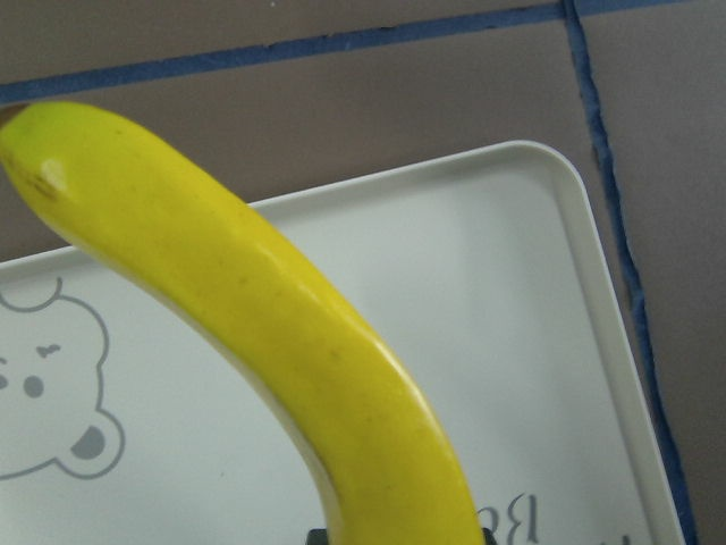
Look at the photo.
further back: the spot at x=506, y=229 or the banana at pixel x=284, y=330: spot at x=506, y=229
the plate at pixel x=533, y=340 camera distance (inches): 11
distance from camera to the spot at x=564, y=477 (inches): 11
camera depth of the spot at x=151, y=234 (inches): 4
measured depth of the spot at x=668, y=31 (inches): 12
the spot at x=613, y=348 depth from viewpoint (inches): 11
